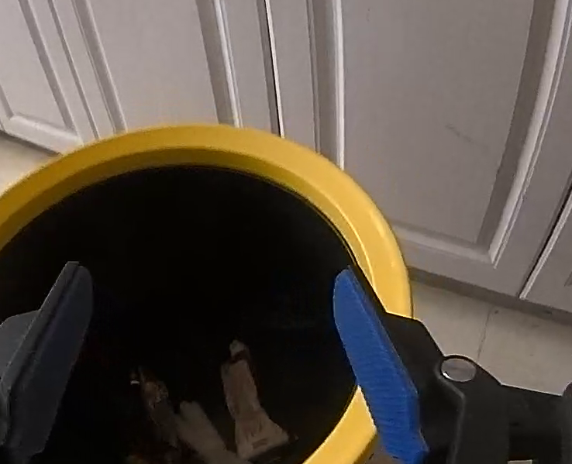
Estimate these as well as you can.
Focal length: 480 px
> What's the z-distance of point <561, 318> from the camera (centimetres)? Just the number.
69.7
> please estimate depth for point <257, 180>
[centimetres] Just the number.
30.7
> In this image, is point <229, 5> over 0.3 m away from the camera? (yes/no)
yes
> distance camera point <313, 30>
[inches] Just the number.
19.8
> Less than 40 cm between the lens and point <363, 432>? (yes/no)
yes
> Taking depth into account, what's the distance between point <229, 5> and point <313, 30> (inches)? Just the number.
4.3
